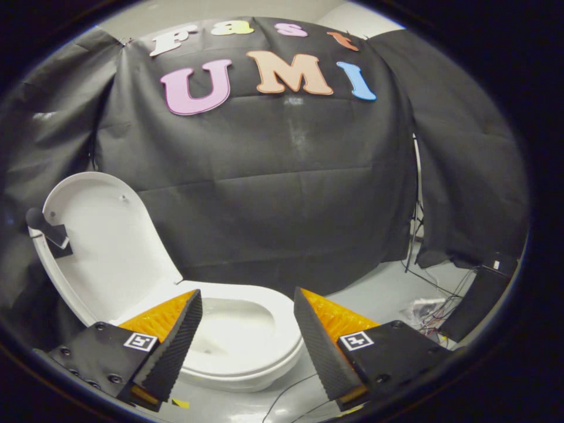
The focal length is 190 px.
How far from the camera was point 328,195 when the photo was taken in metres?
0.724

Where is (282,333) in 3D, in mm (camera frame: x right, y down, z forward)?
(10, 219, 245)

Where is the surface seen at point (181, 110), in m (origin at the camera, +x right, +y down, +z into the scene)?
(-0.359, -0.453, 0.563)

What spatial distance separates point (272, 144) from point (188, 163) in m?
0.314

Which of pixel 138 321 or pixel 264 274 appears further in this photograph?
pixel 264 274

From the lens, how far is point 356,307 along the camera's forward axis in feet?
2.390

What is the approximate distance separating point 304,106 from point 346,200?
45.5 cm

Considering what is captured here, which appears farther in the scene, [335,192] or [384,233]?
[384,233]

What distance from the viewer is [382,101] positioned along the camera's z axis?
2.288ft

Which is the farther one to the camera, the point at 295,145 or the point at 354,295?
the point at 354,295

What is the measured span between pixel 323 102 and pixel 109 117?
2.980 ft

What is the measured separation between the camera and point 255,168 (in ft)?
2.169

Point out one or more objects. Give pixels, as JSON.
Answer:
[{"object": "dark box", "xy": [480, 294]}, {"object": "dark round handle", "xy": [43, 224]}]

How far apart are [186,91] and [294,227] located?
75.3cm

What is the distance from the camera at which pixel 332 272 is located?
32.23 inches

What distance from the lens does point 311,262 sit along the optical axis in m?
0.777

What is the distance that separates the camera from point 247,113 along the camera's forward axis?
616mm

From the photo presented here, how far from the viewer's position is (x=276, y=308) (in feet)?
1.017
